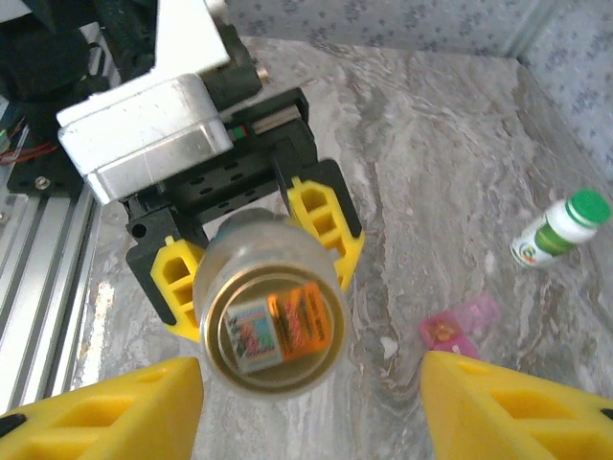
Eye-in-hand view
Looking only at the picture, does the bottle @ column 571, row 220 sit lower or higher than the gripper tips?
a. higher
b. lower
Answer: a
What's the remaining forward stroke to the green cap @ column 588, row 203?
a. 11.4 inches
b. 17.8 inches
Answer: a
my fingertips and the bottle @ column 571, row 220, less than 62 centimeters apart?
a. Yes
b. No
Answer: a
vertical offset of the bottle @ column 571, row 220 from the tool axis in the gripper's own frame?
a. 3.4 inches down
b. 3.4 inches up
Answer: a
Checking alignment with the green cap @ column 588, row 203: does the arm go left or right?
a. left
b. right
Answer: b
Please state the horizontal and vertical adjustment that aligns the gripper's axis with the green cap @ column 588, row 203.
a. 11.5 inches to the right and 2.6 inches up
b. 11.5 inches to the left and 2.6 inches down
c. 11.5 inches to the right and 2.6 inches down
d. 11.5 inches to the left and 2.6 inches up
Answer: c
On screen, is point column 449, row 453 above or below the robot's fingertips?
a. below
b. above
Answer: a
